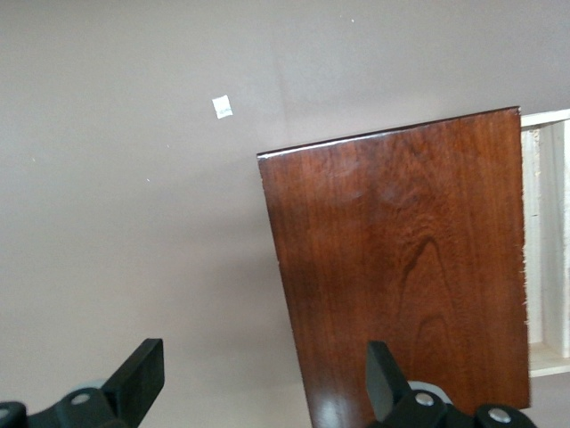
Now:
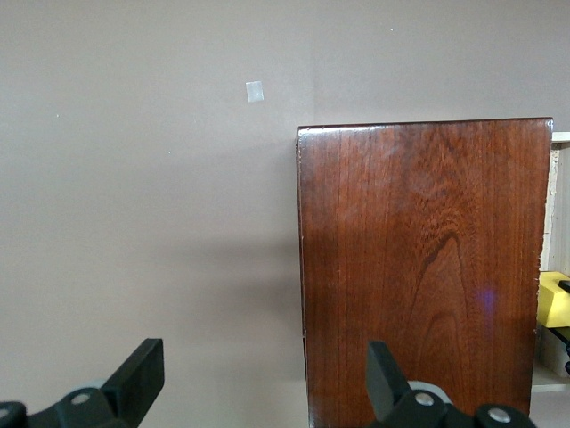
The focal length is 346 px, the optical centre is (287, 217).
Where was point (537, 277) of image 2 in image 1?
[522, 270]
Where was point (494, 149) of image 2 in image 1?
[462, 147]
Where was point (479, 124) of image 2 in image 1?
[442, 124]
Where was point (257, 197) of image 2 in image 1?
[242, 211]
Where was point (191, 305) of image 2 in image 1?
[194, 323]
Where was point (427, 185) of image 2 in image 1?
[397, 193]
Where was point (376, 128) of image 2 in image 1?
[335, 144]
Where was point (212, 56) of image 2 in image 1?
[174, 77]
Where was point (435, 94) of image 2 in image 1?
[408, 80]
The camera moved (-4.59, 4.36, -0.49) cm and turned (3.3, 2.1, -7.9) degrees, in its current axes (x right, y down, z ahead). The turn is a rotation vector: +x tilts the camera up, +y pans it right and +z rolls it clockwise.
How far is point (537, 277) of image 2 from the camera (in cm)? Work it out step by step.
Same point in image 1: (522, 270)
Lens distortion: small
With the camera's turn undone = (522, 270) rotated by (-3.3, -2.1, 7.9) degrees = (496, 320)
Shift in y = 320 - 277 = 43 px
Pixels from centre = 320 - 217 = 103 px
Depth = (focal length * move down - pixels from centre * move ahead) / shift = (346 * 4.36 - 103 * (-0.49)) / 43 = (1508.56 - (-50.47)) / 43 = 1559.03 / 43 = 36.3 cm
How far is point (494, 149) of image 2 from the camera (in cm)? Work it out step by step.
Same point in image 1: (462, 147)
Lens distortion: small
With the camera's turn undone = (462, 147) rotated by (-3.3, -2.1, 7.9) degrees = (451, 192)
Shift in x = 451 - 494 = -43 px
Pixels from centre = 451 - 287 = 164 px
Depth = (focal length * move right - pixels from centre * move ahead) / shift = (346 * (-4.59) - 164 * (-0.49)) / (-43) = (-1588.14 - (-80.36)) / (-43) = -1507.78 / (-43) = 35.1 cm
